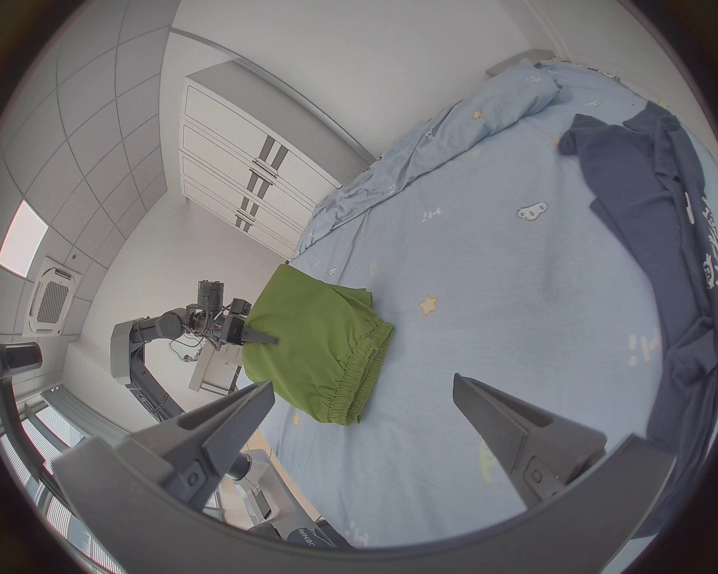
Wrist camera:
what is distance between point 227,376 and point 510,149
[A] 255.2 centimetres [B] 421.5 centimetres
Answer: [B]
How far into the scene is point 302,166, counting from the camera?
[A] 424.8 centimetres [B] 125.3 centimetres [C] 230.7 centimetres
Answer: [B]
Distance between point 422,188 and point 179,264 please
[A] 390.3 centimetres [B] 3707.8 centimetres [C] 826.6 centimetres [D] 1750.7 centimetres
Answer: [A]
